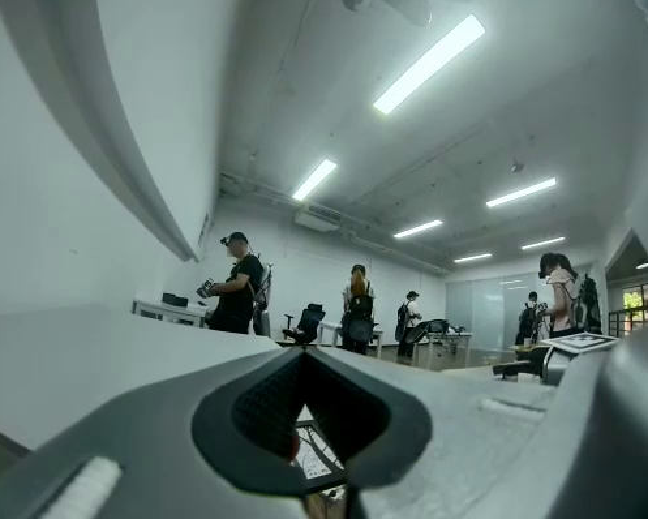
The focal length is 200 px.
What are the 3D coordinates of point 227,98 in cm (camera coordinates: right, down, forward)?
(-108.2, -189.4, 170.9)

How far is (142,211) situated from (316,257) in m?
3.967

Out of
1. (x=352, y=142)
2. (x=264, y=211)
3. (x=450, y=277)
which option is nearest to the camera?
(x=352, y=142)

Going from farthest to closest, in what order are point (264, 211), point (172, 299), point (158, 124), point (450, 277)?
1. point (450, 277)
2. point (264, 211)
3. point (172, 299)
4. point (158, 124)

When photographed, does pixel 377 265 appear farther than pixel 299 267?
Yes

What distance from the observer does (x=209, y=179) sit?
2.362m

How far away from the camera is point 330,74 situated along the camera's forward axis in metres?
1.687

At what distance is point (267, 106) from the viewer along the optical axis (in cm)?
192.6

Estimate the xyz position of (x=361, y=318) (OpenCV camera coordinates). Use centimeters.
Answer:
(41.9, 65.0, 212.0)

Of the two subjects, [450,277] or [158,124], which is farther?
[450,277]

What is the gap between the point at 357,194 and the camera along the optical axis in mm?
4168

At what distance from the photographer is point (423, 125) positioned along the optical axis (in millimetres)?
2268

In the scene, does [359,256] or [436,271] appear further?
[436,271]

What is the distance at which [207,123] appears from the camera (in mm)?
1416

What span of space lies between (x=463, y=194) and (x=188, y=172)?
4.973 m

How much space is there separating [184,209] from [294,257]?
305.4cm

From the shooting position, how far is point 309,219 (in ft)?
14.439

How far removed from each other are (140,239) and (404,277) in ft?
21.752

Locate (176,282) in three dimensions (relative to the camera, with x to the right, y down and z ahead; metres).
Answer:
(-2.127, 0.358, 2.388)

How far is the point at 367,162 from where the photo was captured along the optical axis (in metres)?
3.144

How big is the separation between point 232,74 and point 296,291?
4.018m

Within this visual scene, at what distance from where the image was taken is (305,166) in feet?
10.851

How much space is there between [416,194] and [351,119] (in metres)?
2.495
